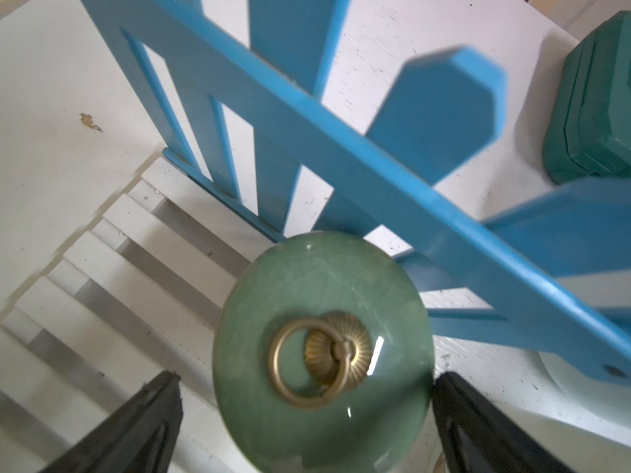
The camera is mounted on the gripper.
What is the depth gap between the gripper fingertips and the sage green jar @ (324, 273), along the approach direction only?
1.4 cm
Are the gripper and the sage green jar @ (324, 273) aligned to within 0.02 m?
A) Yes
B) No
B)
